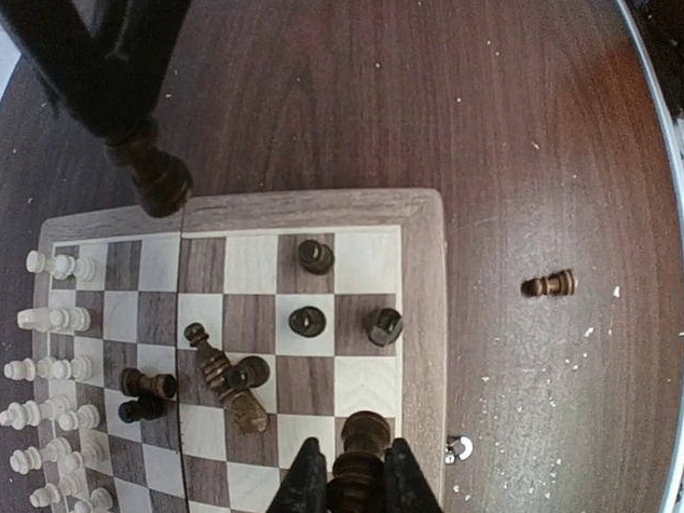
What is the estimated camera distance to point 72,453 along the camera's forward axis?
0.595 feet

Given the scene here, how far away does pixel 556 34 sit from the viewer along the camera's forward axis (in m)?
0.217

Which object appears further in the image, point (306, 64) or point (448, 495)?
point (306, 64)

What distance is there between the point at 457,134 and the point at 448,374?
144 millimetres

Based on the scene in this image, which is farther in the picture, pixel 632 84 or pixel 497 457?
pixel 632 84

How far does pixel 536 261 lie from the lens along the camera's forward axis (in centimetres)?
19.1

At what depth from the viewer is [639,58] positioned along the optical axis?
0.673 feet

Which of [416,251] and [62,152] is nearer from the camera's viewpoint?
[416,251]

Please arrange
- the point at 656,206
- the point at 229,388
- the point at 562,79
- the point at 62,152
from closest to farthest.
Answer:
the point at 229,388 < the point at 656,206 < the point at 562,79 < the point at 62,152

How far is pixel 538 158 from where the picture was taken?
202 mm

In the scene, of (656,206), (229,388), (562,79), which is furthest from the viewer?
(562,79)

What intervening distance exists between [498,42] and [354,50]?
0.108 metres

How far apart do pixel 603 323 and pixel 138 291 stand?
0.918 feet

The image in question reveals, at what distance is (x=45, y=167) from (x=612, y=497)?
0.524 meters

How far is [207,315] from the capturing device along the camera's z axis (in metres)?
0.184

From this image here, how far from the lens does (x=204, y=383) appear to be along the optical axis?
17.7 centimetres

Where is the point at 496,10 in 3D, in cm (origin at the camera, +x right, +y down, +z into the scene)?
(12.1, -19.7, 22.7)

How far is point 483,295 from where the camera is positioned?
7.57 inches

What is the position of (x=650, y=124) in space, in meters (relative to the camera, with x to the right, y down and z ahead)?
(0.232, -0.102, 0.195)

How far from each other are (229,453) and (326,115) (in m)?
0.210

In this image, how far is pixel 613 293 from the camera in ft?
0.594

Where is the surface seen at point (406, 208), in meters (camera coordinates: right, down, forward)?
(0.032, -0.024, 0.181)

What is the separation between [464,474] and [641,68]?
1.102 feet
